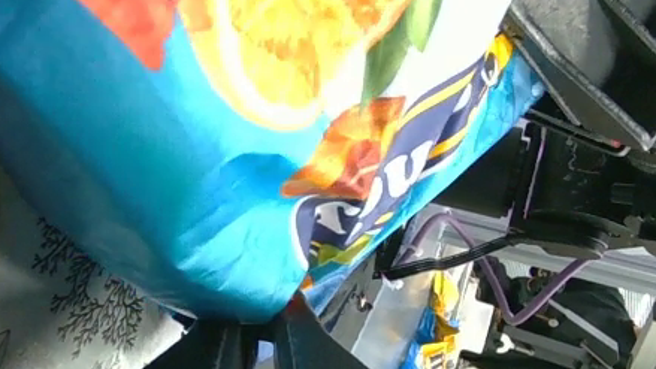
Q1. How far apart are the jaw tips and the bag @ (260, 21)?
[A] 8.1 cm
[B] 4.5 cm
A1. A

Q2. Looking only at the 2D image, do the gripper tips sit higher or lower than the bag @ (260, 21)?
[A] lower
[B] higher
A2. A

